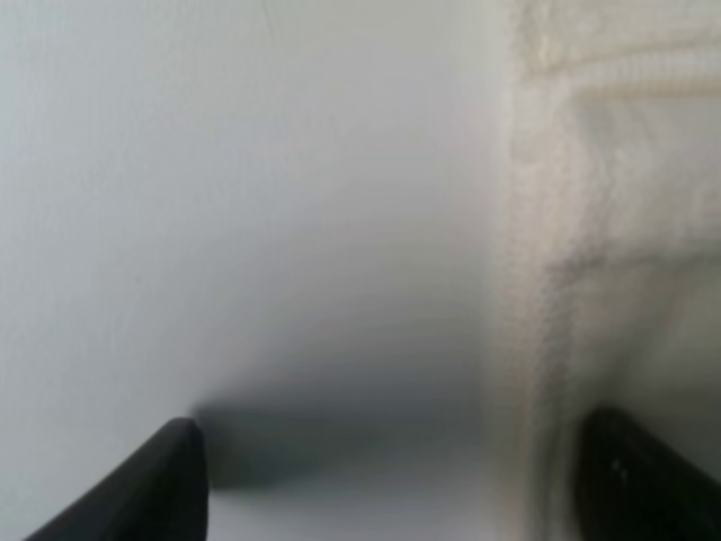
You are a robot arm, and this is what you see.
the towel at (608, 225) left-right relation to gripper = right
